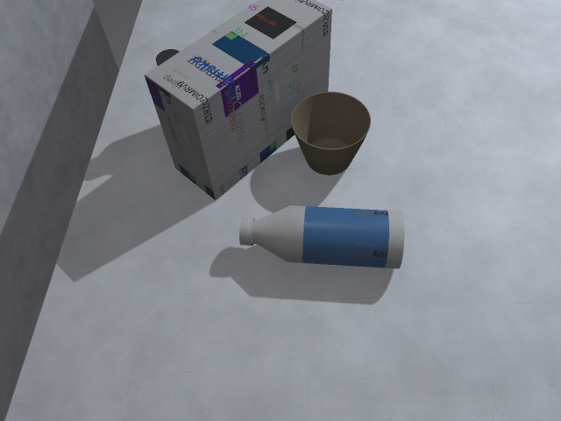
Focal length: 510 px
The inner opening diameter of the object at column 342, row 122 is 9 cm.
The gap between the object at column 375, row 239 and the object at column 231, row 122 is 6 cm.
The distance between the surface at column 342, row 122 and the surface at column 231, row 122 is 16 cm.
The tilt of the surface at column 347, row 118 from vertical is 14°.
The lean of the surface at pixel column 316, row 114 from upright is 14°.
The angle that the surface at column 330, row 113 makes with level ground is 76°.
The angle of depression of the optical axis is 56°.
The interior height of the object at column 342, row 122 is 6 cm.
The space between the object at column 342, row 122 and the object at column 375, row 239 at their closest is 6 cm.
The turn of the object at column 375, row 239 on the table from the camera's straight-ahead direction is 81°.
